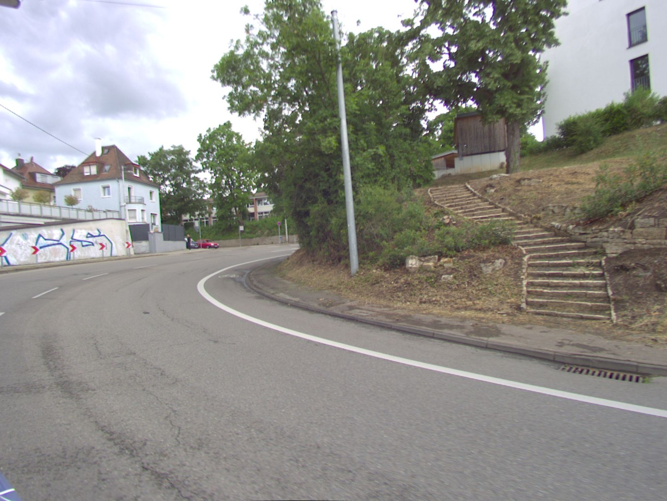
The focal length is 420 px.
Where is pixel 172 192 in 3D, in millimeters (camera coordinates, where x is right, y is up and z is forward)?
(-28072, 9840, 70627)

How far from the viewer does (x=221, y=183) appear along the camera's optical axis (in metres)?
61.0

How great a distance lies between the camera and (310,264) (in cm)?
1814

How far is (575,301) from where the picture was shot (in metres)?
9.07

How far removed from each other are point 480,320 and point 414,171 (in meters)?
13.2

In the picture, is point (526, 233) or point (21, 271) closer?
point (526, 233)

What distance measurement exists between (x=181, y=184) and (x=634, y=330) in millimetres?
70609

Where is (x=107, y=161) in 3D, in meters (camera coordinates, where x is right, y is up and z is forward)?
(-27.99, 10.66, 49.47)

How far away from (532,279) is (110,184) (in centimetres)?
4816

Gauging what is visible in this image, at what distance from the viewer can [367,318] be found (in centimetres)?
970

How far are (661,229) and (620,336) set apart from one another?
135 inches

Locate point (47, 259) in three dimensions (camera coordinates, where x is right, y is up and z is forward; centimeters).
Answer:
(-2117, -66, 2923)

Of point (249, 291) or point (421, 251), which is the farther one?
point (249, 291)

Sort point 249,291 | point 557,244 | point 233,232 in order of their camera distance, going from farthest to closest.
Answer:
point 233,232 > point 249,291 > point 557,244

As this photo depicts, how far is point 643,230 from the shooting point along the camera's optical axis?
9595 millimetres

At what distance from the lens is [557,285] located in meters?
9.65

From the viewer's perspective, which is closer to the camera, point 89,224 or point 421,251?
point 421,251

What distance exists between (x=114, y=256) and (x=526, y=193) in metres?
34.8

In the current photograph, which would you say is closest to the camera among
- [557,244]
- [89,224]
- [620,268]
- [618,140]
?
[620,268]

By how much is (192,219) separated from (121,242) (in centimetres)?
3989

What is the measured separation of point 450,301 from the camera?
10169 mm

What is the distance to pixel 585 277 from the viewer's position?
9.70m

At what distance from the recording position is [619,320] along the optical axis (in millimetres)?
7954
